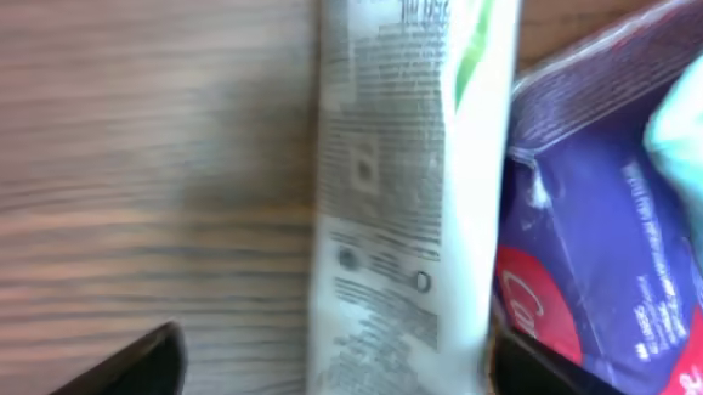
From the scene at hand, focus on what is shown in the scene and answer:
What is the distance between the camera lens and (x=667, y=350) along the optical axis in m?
0.101

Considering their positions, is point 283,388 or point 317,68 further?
point 283,388

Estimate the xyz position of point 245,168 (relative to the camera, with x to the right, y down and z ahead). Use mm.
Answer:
(-37, -10, 136)

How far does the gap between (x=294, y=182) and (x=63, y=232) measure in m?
0.081

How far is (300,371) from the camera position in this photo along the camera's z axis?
0.156m

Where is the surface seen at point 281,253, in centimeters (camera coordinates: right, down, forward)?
(-2.6, 2.1, 14.4)

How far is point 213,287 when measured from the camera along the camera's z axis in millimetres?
143

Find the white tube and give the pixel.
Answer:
(413, 167)

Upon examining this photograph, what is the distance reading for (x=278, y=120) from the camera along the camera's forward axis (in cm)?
13.4

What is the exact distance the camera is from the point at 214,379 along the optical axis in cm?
15.1

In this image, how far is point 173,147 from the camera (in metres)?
0.130

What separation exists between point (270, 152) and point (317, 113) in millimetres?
21

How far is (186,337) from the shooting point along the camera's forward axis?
5.74 inches

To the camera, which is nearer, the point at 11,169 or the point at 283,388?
the point at 11,169

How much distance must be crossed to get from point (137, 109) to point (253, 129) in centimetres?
3.8

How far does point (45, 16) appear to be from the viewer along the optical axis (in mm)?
116

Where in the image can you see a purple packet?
[607, 263]
